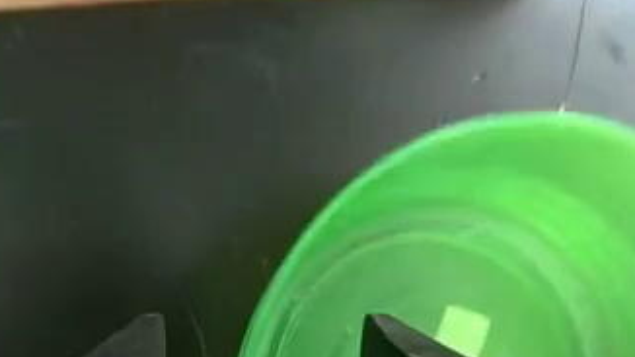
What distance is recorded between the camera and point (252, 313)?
0.493ft

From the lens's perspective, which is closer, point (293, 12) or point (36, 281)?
point (36, 281)

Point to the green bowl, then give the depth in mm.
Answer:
(534, 322), 163 mm

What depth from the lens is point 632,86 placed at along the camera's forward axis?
19.6 centimetres

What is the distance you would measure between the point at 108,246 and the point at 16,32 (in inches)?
2.17

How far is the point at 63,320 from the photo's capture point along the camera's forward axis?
13.9 cm

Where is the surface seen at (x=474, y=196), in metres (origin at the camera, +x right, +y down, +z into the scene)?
(0.036, 0.005, 0.157)

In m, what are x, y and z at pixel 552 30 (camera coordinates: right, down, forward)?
(0.063, -0.040, 0.191)

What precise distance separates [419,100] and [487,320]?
0.193ft

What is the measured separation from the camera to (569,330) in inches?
6.49

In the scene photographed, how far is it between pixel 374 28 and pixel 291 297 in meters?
0.075

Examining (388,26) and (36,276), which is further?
(388,26)

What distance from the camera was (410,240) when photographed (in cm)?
15.7

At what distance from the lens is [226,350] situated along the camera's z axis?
0.487ft

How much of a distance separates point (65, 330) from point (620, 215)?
131 mm

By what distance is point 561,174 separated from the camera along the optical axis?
15.4 cm

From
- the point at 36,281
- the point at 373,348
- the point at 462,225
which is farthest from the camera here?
the point at 462,225

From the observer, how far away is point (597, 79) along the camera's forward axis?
0.633 ft
